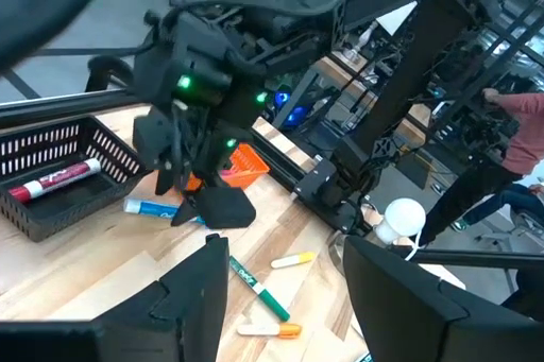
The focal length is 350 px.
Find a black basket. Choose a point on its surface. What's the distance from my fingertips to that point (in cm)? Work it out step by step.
Where the fingertips would meet: at (290, 254), depth ~ 11.0 cm
Black basket: at (43, 174), depth ~ 39.3 cm
Ahead = object depth - fingertip depth = 39.3 - 11.0 = 28.3 cm
Right of the fingertips ~ -25.8 cm
Down from the fingertips ~ -4.2 cm
Straight-line distance = sqrt(ahead**2 + right**2 + down**2) = sqrt(28.3**2 + (-25.8)**2 + (-4.2)**2) = 38.5 cm
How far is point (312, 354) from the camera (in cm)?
41.2
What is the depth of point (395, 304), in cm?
7.6
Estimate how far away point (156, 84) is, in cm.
27.7
